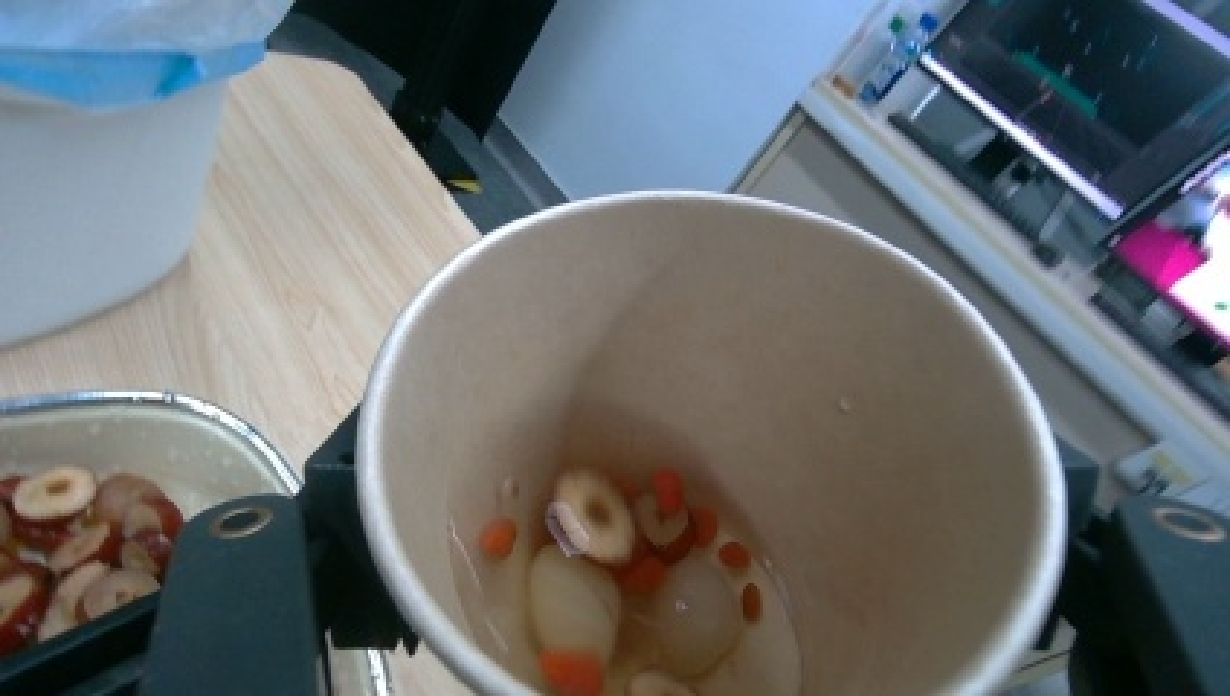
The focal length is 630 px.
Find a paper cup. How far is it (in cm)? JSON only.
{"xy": [709, 436], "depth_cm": 13.3}
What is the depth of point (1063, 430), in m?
1.17
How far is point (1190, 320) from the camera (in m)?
1.34
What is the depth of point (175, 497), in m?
0.19
